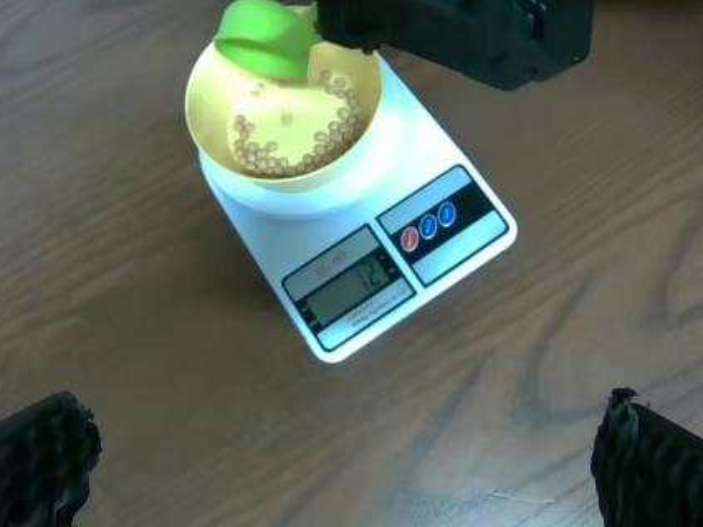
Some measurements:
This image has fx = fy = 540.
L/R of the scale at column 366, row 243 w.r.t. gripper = right
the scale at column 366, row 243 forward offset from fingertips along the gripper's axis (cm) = 24
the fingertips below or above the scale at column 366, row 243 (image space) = below
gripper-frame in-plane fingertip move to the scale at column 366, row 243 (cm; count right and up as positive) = [1, -8]
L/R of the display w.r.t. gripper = right
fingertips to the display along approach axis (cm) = 23
